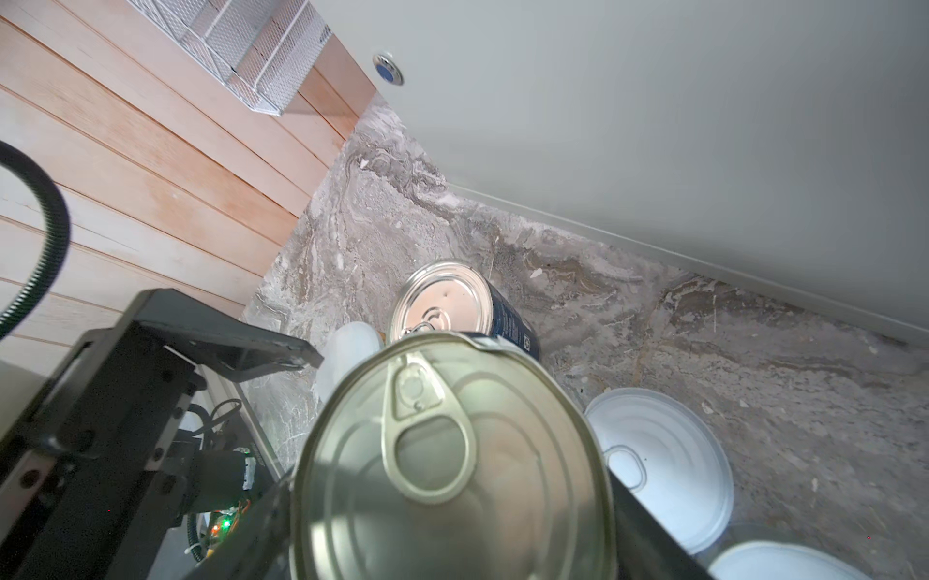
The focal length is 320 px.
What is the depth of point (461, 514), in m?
0.070
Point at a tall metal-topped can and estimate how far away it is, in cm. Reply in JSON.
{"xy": [446, 298], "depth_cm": 22.8}
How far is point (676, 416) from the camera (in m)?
0.173
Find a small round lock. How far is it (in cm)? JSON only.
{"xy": [385, 67], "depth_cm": 25.3}
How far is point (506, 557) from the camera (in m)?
0.067
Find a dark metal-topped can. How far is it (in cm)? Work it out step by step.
Position in the image: (450, 476)
Endpoints: (301, 455), (601, 455)
Size in the image = 601 - 301 = 300 px
Physical size ≈ 7.1 cm
Depth = focal length × physical size / size in the image = 320 × 7.1 / 300 = 7.6 cm
